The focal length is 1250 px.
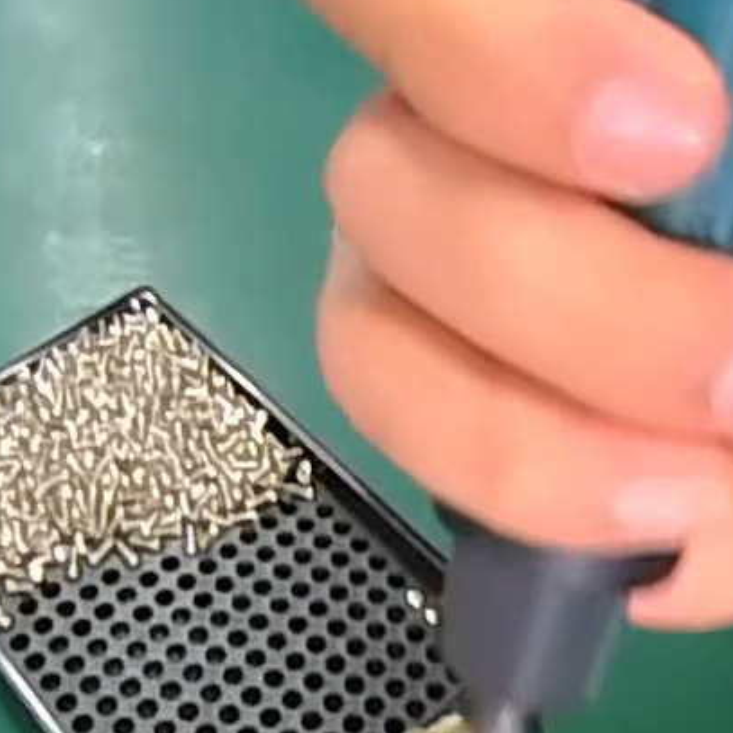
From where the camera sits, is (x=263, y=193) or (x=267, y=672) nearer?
(x=267, y=672)

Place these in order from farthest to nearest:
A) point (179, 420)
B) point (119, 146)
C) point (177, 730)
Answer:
point (119, 146) > point (179, 420) > point (177, 730)

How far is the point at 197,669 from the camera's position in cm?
27.0

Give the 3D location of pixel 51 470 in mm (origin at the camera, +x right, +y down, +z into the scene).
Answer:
(-75, 25, 293)

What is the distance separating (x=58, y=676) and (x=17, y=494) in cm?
4.5

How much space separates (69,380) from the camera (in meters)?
0.308

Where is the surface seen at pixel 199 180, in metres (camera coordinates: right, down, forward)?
(-0.055, -0.060, 0.398)

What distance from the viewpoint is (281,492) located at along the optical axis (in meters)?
0.299

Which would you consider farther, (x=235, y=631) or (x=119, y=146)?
(x=119, y=146)

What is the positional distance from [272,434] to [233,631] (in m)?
0.050

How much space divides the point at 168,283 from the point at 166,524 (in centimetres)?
9.4

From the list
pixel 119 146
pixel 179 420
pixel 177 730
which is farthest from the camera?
pixel 119 146

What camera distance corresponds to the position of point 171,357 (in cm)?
31.4

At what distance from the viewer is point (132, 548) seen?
286 millimetres

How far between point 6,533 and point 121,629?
0.118 feet

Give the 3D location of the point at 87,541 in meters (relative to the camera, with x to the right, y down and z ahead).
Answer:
(-0.064, 0.040, 0.286)

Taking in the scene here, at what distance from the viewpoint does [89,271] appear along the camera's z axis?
36.2 centimetres

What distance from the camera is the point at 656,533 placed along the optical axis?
5.07 inches

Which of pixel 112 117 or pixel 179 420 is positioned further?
pixel 112 117

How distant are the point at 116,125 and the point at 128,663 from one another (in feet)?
0.657

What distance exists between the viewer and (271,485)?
0.298m

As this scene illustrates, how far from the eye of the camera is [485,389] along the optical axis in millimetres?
126

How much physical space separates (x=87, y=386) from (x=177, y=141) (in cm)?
13.1
